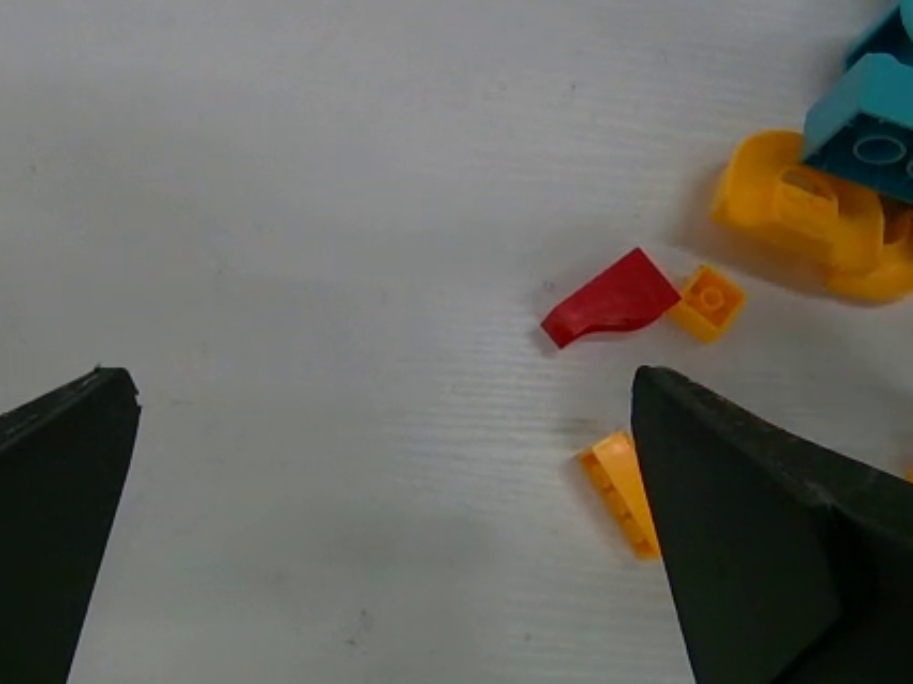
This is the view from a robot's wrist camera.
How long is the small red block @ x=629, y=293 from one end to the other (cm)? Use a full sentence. In real life, the small red block @ x=629, y=293 is about 3.4 centimeters long.
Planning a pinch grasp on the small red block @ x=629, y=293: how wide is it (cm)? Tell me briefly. The small red block @ x=629, y=293 has a width of 1.6 centimeters.
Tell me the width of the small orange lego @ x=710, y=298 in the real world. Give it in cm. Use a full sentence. The span of the small orange lego @ x=710, y=298 from edge to edge is 1.6 centimeters.
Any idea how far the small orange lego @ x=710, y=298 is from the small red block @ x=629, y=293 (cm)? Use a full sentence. The vector from the small orange lego @ x=710, y=298 to the small red block @ x=629, y=293 has a length of 2.7 centimeters.
